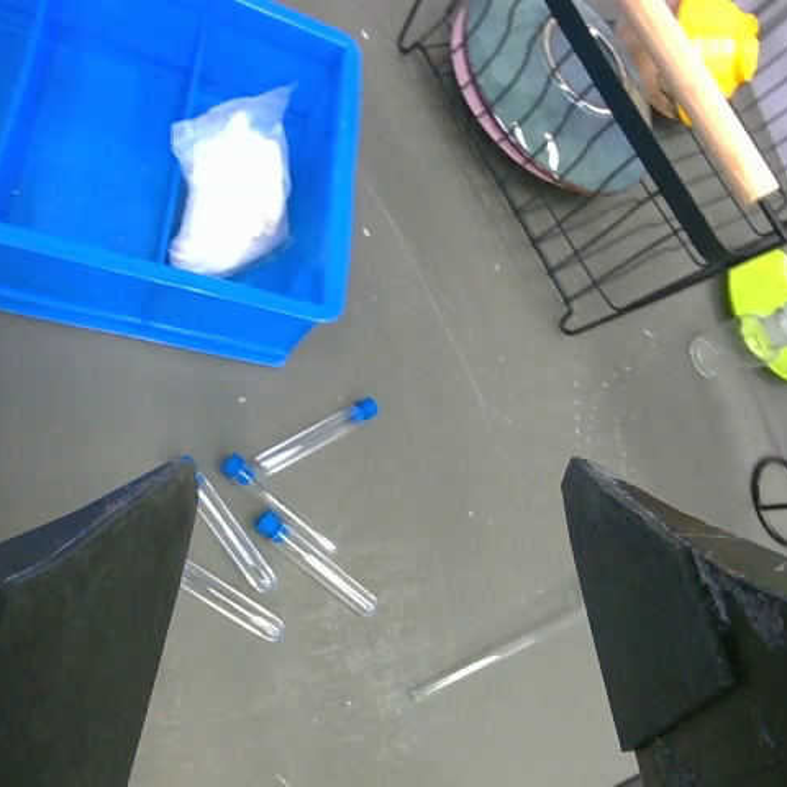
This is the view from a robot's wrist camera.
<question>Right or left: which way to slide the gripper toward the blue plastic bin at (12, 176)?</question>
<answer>Left, as far as I can tell.</answer>
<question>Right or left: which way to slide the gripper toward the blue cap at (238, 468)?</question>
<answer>Left, as far as I can tell.</answer>
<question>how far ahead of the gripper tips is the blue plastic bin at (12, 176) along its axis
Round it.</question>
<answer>I'd say 9 inches.</answer>
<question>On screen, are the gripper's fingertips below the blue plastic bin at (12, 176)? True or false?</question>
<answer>True.</answer>
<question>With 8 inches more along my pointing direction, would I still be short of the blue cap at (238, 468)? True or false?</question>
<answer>false</answer>
